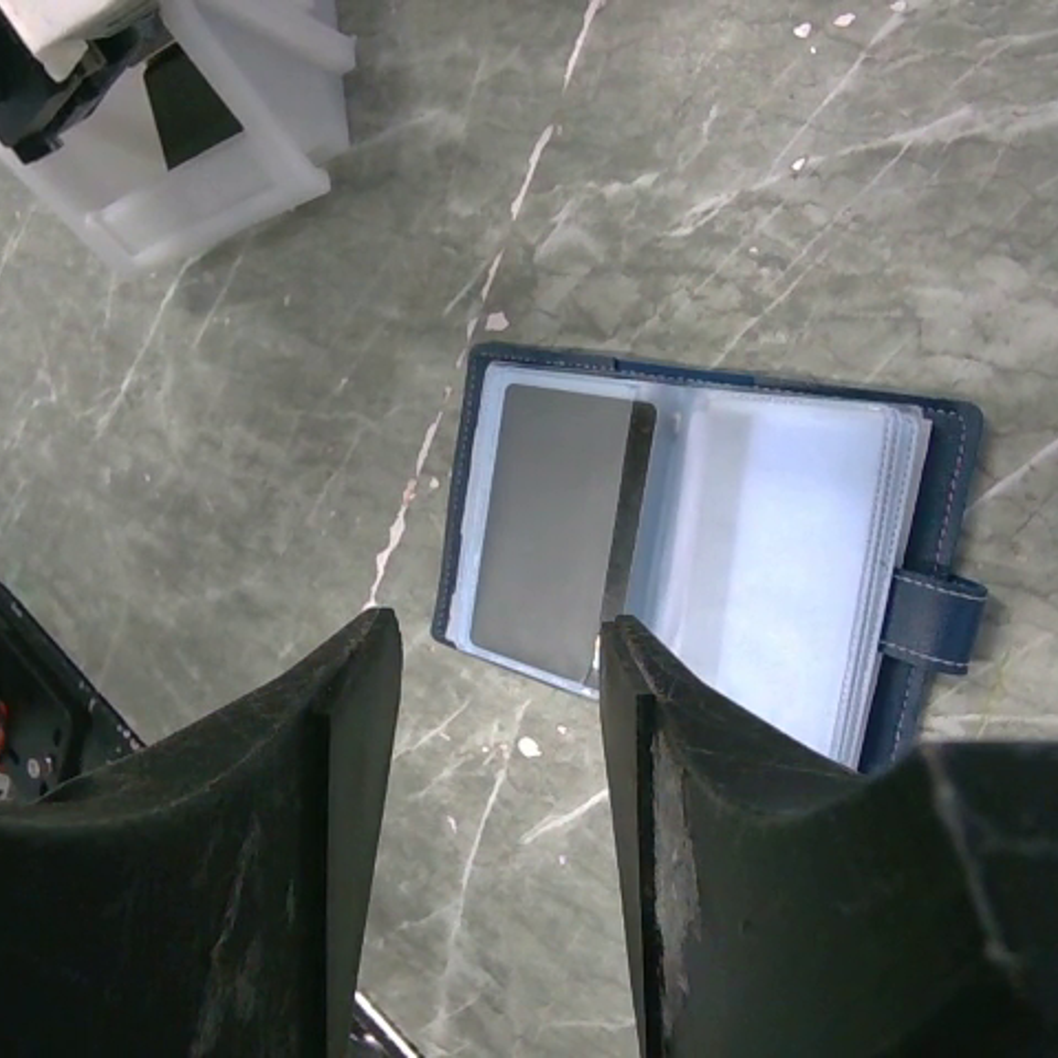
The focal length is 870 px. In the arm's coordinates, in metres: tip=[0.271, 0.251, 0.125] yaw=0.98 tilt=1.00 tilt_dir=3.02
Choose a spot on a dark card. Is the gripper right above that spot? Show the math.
Dark card: pixel (556, 530)
Spot straight below the gripper: (738, 578)
Gap right in the image ≈ -0.058 m
Gap up in the image ≈ 0.011 m
Image right, in the arm's axes = (cos(yaw), sin(yaw)) = (cos(0.98), sin(0.98)) = (0.557, 0.830)
Image up, in the arm's axes = (-sin(yaw), cos(yaw)) = (-0.830, 0.557)
Move = gap right × image right + gap up × image up = -0.058 × (0.557, 0.830) + 0.011 × (-0.830, 0.557) = (-0.041, -0.042) m
Target = tip + move = (0.271, 0.251) + (-0.041, -0.042) = (0.230, 0.209) m
Length of the move = √((-0.041)² + (-0.042)²) = 0.059 m
Lined up (within 0.02 m)? 0.059 ≥ 0.02, so no
